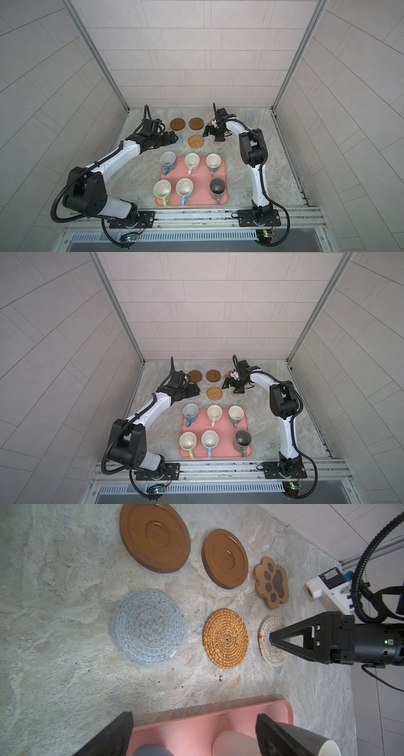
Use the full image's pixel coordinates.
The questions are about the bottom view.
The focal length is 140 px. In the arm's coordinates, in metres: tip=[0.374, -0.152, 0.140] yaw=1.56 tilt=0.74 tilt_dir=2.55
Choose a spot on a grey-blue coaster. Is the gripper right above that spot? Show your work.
Grey-blue coaster: at (147, 627)
Spot straight below the gripper: (153, 686)
Error right in the picture: about -0.013 m
Error up in the picture: about 0.080 m
Picture right, in the arm's axes = (cos(yaw), sin(yaw)) = (cos(1.56), sin(1.56)) = (0.011, 1.000)
Picture up, in the arm's axes = (-sin(yaw), cos(yaw)) = (-1.000, 0.011)
Move = error right * picture right + error up * picture up = -0.013 * (0.011, 1.000) + 0.080 * (-1.000, 0.011) = (-0.080, -0.012) m
Target = tip + move = (0.374, -0.152) + (-0.080, -0.012) = (0.294, -0.164) m
Distance to move = sqrt((-0.080)^2 + (-0.012)^2) = 0.081 m
Lined up (within 0.02 m)? 0.081 >= 0.02, so no
